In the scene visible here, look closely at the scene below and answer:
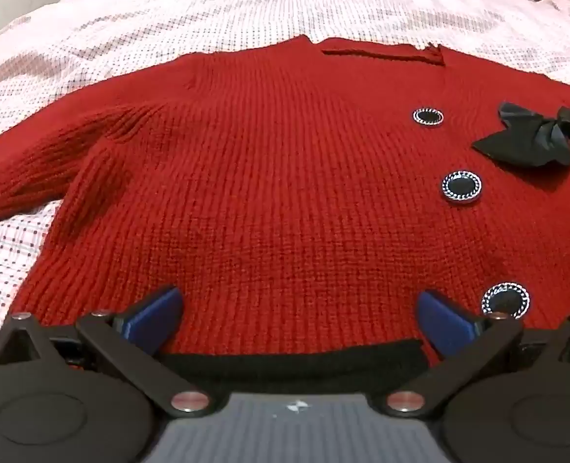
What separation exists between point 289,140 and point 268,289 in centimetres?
10.2

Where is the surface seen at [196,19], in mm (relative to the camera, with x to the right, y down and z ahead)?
(-119, -273, 412)

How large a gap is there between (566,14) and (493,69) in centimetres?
63.7

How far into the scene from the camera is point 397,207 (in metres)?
0.17

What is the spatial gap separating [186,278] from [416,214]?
0.11 m

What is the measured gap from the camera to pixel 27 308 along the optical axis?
0.12 metres

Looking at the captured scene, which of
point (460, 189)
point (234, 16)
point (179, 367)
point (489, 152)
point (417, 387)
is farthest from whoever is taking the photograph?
point (234, 16)

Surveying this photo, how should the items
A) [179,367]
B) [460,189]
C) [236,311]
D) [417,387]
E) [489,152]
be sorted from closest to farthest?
[417,387] → [179,367] → [236,311] → [460,189] → [489,152]

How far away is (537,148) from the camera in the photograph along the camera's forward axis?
192mm

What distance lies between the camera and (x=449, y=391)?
0.06 m

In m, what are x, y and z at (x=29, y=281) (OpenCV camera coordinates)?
(-0.113, 0.024, 0.133)

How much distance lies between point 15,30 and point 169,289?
3.019ft

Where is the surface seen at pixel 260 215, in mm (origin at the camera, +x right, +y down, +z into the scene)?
(-11, -7, 170)

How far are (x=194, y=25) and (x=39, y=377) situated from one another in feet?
1.48

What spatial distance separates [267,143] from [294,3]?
1.267ft

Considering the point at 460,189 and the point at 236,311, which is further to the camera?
the point at 460,189

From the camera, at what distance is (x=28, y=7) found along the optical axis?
5.467 ft

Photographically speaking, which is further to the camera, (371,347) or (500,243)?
(500,243)

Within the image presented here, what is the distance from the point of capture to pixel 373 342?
0.13 m

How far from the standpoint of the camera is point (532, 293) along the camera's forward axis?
0.425 ft

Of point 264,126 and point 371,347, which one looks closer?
point 371,347

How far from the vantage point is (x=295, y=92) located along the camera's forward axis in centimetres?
25.5

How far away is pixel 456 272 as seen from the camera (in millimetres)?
145
